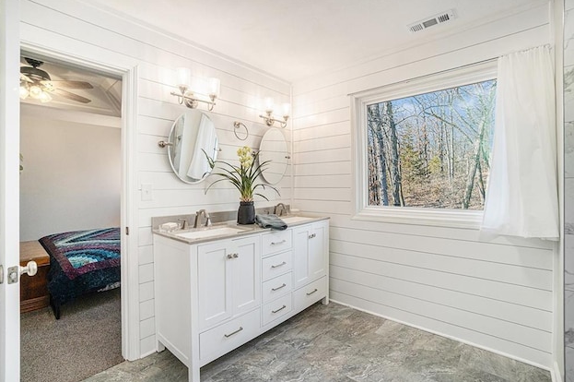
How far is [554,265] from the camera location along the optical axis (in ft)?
6.19

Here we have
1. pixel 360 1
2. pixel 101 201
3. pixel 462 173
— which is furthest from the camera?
pixel 101 201

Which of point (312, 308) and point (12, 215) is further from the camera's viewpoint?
point (312, 308)

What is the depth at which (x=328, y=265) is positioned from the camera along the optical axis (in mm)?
3019

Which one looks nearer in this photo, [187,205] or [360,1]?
[360,1]

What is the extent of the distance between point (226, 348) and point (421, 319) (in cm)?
167

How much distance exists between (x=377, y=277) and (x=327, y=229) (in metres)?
0.66

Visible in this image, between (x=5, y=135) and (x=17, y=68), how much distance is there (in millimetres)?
249

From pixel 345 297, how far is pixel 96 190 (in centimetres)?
471

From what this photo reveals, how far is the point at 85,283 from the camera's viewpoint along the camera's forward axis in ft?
9.14

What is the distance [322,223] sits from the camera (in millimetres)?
2896

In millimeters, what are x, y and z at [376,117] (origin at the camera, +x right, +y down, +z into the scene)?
(899, -736, 2889)

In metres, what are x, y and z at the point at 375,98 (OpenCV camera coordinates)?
(0.87, -0.91, 2.82)

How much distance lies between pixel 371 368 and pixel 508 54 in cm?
239

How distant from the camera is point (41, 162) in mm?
4627

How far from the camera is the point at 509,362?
202cm

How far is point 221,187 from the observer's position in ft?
8.80

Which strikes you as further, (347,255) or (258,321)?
(347,255)

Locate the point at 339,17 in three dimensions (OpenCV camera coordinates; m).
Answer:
(0.39, -1.27, 2.11)

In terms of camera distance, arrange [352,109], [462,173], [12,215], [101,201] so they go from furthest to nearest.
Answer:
[101,201], [352,109], [462,173], [12,215]

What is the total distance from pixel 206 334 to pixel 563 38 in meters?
2.76

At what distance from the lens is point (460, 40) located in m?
2.25

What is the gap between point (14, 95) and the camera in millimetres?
1060
